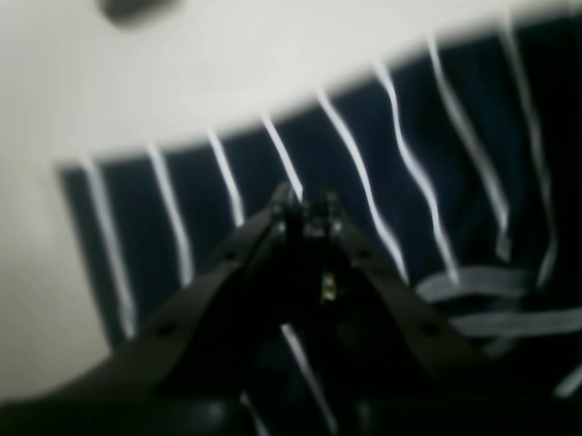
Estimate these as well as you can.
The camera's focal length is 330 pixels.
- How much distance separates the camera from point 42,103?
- 0.163 metres
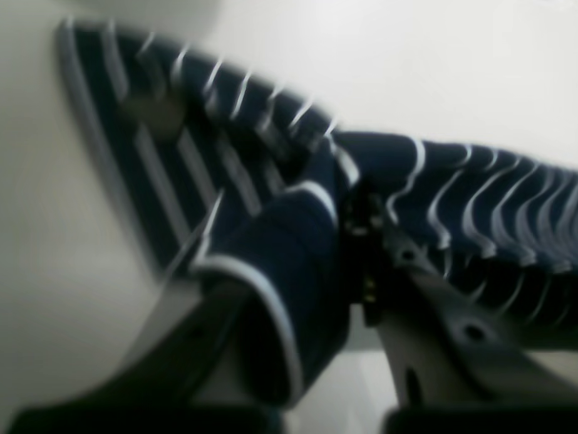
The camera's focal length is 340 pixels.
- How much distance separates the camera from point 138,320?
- 0.202 metres
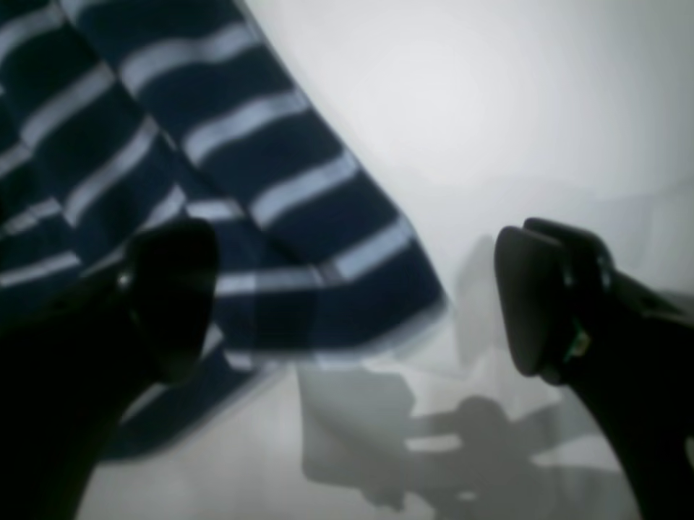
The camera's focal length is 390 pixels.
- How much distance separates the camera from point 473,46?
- 0.105 metres
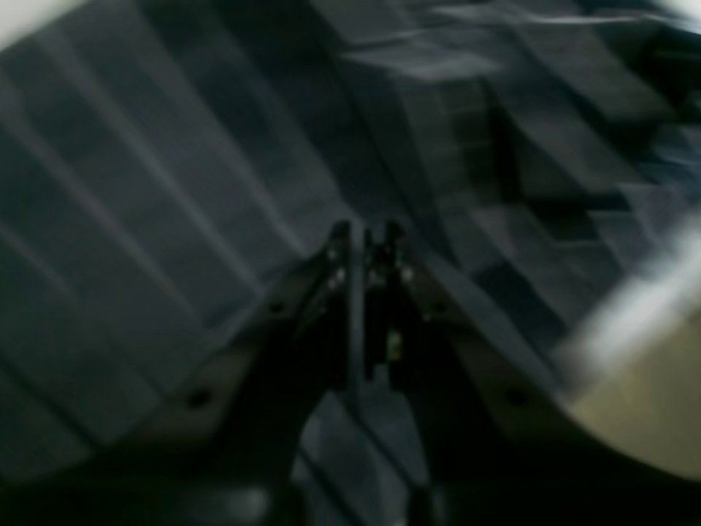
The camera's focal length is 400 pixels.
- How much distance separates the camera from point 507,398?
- 0.060 metres
